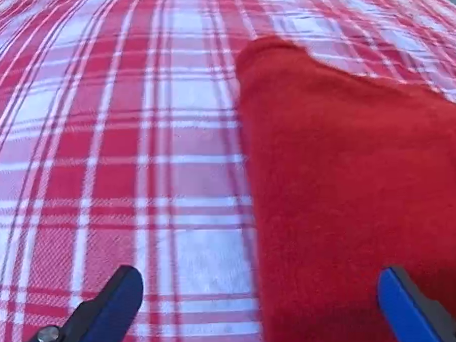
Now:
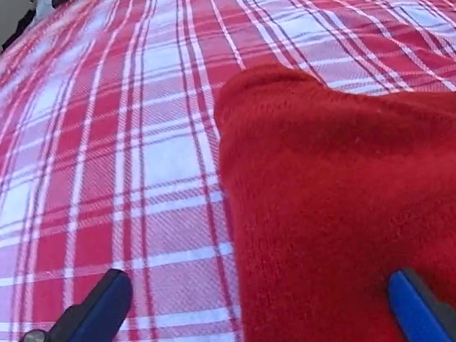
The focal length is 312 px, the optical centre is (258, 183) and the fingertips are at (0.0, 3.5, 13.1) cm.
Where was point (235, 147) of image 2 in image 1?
[253, 87]
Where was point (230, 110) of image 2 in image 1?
[250, 63]
